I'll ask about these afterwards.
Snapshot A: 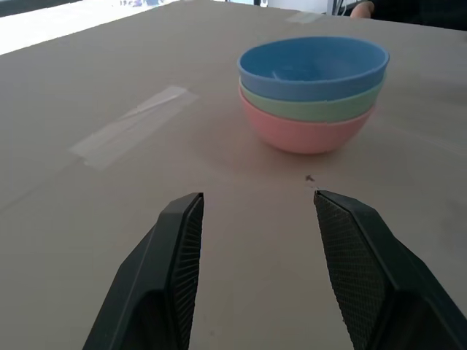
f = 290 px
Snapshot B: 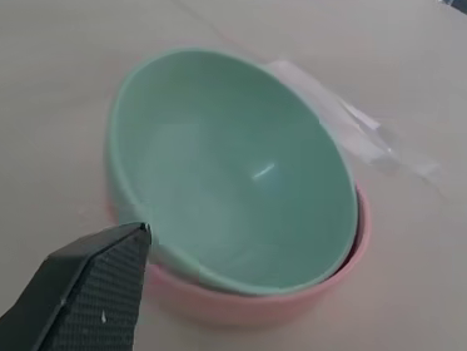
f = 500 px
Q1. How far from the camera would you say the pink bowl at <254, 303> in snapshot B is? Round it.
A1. 0.21 m

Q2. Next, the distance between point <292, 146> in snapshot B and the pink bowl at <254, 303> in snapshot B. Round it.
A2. 0.11 m

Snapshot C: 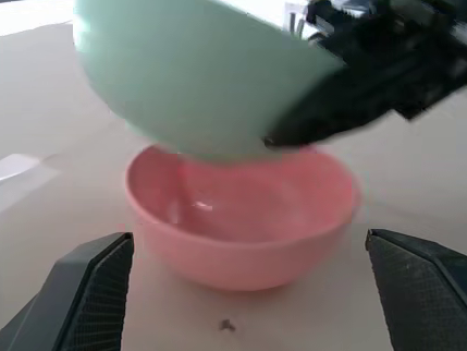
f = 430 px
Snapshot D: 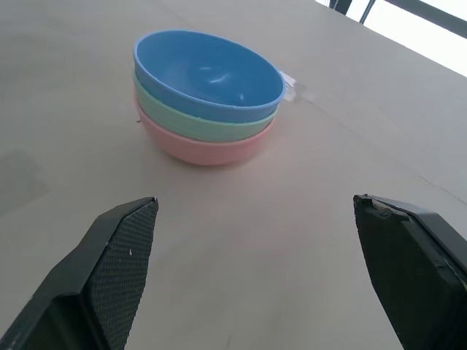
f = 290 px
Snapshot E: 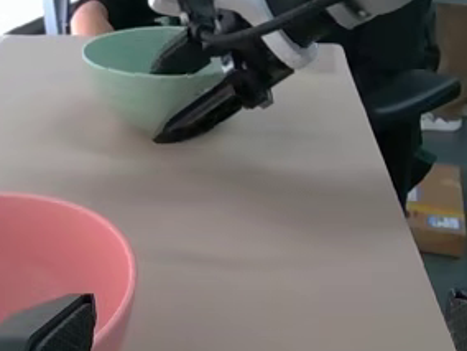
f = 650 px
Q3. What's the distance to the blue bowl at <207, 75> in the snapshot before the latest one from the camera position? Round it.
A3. 0.31 m

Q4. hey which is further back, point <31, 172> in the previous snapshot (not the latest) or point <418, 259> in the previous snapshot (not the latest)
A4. point <31, 172> in the previous snapshot (not the latest)

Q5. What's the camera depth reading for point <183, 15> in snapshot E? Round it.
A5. 0.40 m

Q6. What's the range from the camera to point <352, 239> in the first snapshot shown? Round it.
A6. 0.07 m

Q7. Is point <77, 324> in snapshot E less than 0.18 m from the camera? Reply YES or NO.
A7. YES

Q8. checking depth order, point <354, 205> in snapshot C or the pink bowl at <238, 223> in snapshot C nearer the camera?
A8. point <354, 205> in snapshot C

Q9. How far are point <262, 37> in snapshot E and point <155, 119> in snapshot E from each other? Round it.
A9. 0.12 m

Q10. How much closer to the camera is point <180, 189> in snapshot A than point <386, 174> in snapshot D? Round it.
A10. 0.08 m

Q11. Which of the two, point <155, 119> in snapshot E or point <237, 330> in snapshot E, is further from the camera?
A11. point <155, 119> in snapshot E

